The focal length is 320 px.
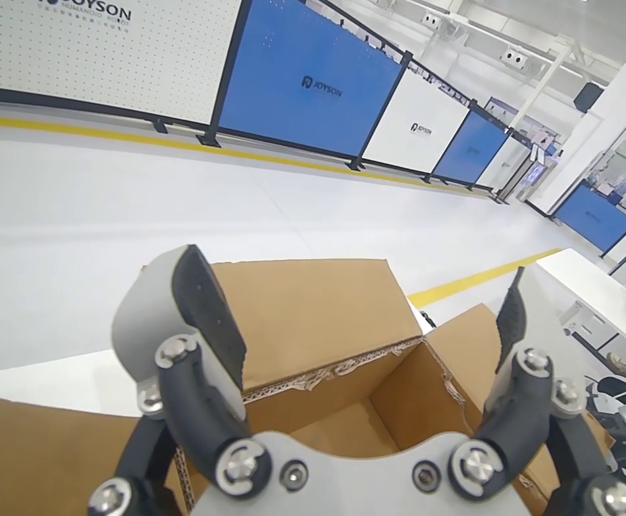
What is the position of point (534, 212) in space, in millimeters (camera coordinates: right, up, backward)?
(4463, 918, -5758)

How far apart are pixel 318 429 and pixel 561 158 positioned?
296.39 inches

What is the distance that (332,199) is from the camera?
8.063 feet

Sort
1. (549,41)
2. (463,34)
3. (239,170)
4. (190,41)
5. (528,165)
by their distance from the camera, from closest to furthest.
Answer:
(190,41) < (239,170) < (528,165) < (549,41) < (463,34)

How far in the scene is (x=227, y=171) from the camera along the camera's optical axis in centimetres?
213.0

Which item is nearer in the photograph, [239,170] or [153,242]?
[153,242]

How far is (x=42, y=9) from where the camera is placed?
1.467m

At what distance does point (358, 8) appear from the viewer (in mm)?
7428

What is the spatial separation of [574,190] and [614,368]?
5.806 m

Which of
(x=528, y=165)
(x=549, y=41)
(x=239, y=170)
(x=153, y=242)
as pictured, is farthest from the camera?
(x=549, y=41)

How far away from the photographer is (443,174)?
4.129m

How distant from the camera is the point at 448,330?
39.8 cm

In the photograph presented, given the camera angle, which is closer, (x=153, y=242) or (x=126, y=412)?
(x=126, y=412)

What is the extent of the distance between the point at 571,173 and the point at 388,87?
529.2cm

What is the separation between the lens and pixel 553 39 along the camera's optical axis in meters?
6.003

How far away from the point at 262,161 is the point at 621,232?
727.2cm

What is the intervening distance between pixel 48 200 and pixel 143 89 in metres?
0.926

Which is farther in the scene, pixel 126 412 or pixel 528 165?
pixel 528 165

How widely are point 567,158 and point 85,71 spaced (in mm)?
7388

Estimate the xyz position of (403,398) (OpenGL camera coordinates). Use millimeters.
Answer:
(124, -195, -420)

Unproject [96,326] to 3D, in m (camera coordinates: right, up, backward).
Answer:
(-0.670, -0.213, -1.054)

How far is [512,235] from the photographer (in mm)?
3853

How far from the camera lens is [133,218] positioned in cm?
147.8
